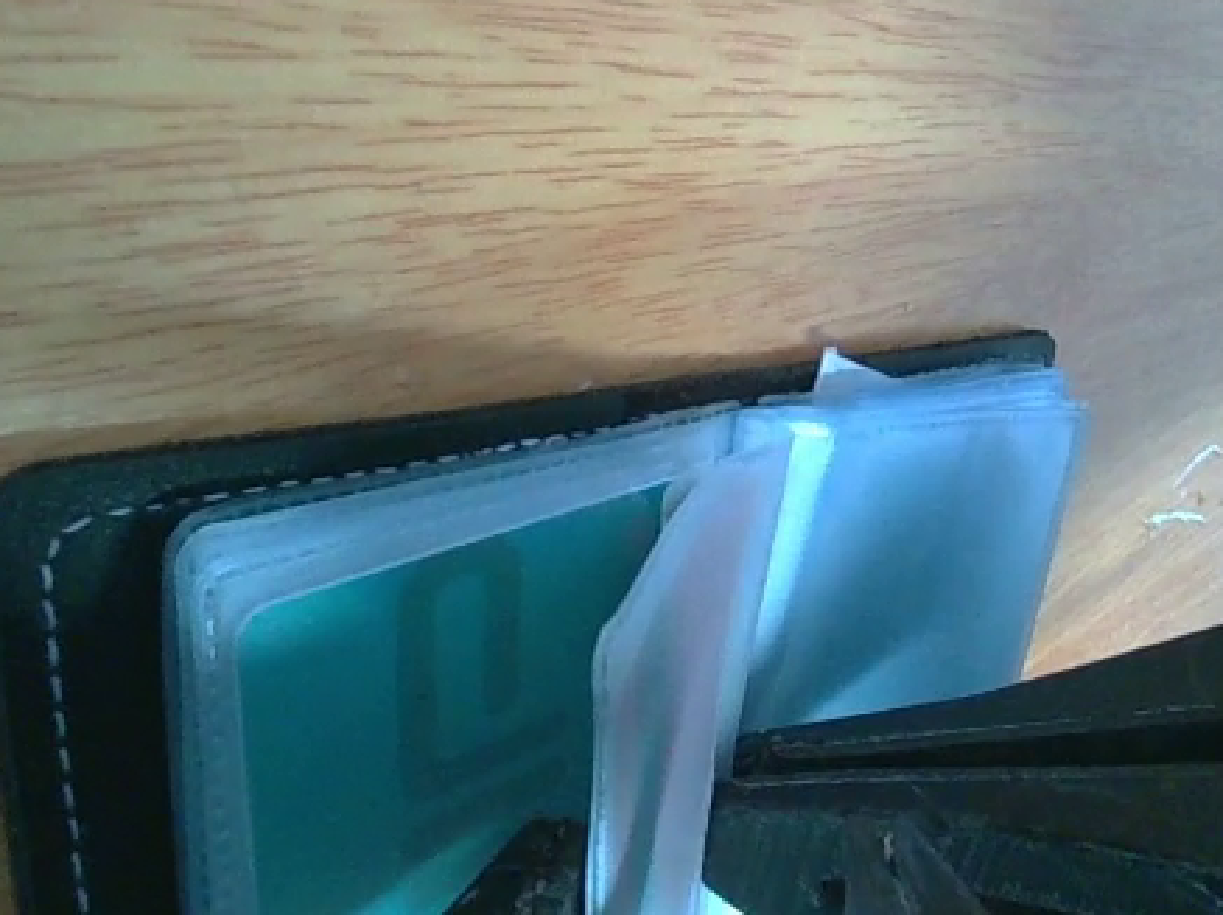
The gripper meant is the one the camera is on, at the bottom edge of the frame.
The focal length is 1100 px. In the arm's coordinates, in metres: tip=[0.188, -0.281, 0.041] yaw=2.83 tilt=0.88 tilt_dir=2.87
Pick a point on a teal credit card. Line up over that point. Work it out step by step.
Teal credit card: at (421, 689)
Where the gripper would land: (539, 766)
Offset right in the picture ≈ -0.012 m
Offset up in the picture ≈ 0.015 m
Picture right, in the arm's axes = (cos(yaw), sin(yaw)) = (cos(2.83), sin(2.83)) = (-0.952, 0.307)
Picture up, in the arm's axes = (-sin(yaw), cos(yaw)) = (-0.307, -0.952)
Move = offset right · picture right + offset up · picture up = -0.012 · (-0.952, 0.307) + 0.015 · (-0.307, -0.952) = (0.007, -0.018) m
Goal = tip + move = (0.188, -0.281) + (0.007, -0.018) = (0.195, -0.299) m
Length of the move = √(0.007² + (-0.018)²) = 0.019 m
Lined up before the move (within 0.02 m)? 0.019 < 0.02, so yes
